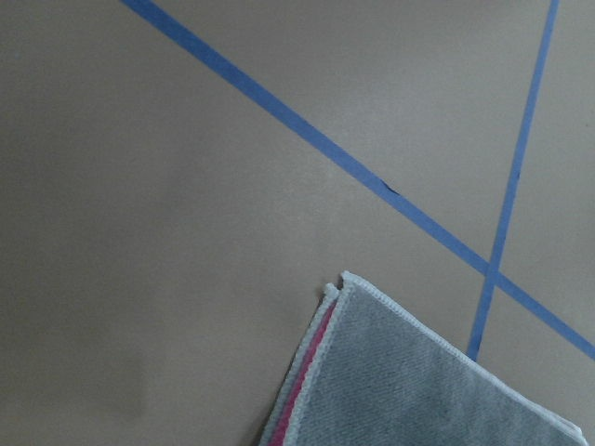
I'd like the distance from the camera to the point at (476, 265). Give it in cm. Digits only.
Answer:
28
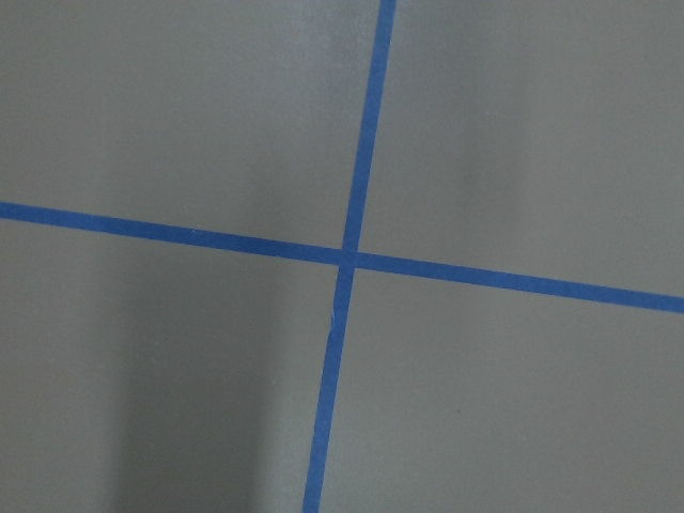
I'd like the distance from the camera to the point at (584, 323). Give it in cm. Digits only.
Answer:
31
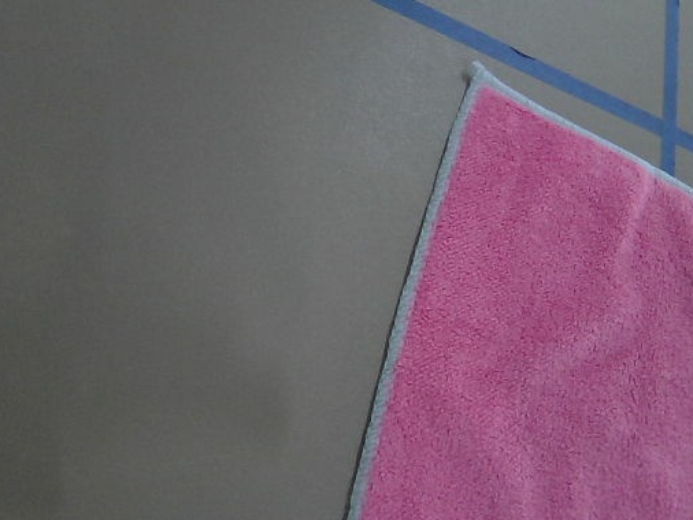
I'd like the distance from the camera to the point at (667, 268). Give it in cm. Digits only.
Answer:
31
